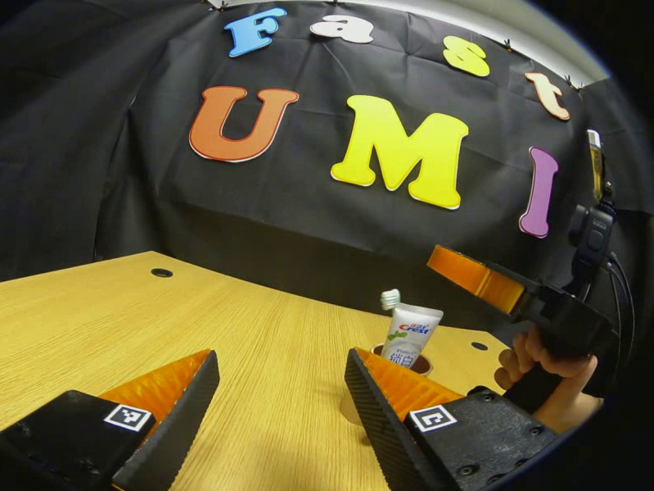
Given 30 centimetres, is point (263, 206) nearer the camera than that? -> Nope.
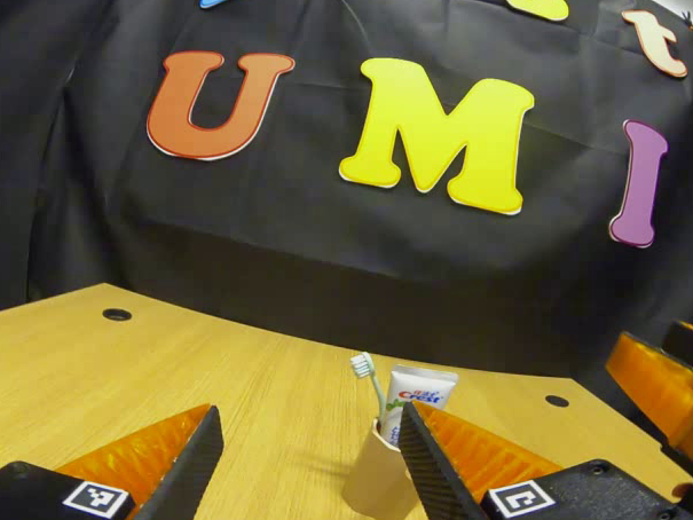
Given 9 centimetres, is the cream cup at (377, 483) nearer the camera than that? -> Nope.
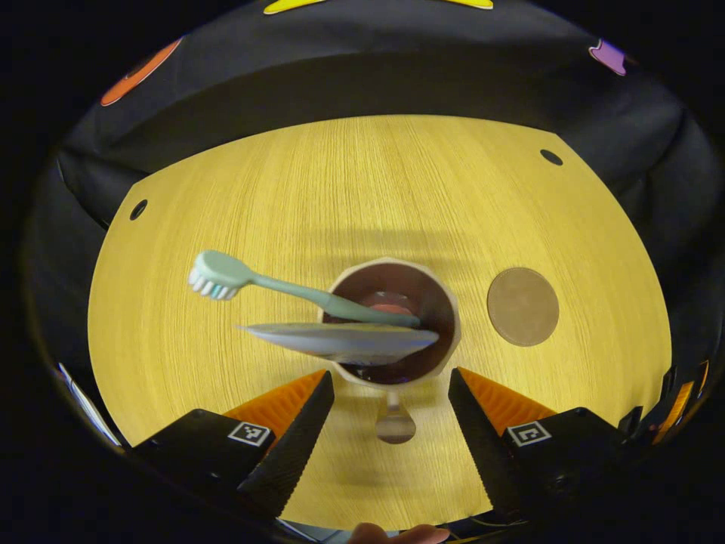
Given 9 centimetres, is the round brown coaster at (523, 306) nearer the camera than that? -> Nope.
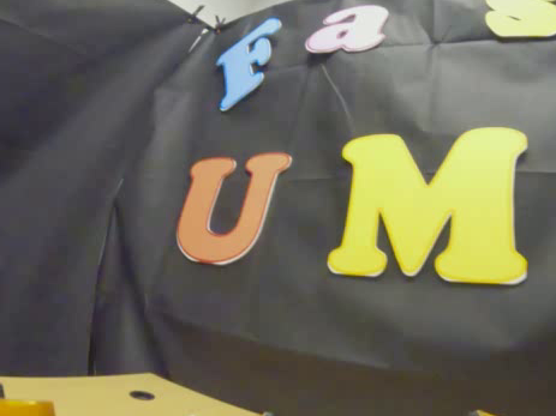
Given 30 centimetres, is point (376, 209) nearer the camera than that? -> Nope.
